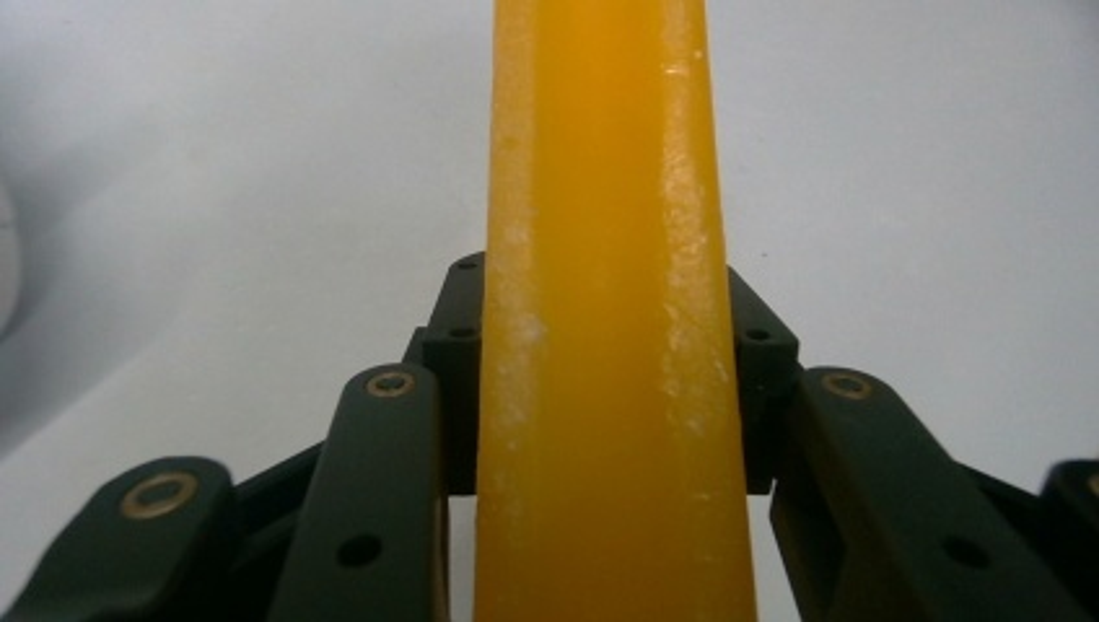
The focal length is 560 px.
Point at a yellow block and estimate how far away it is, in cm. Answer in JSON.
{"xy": [613, 519], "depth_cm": 6.7}
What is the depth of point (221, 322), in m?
0.168
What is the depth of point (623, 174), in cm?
7.9
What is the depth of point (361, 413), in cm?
7.1
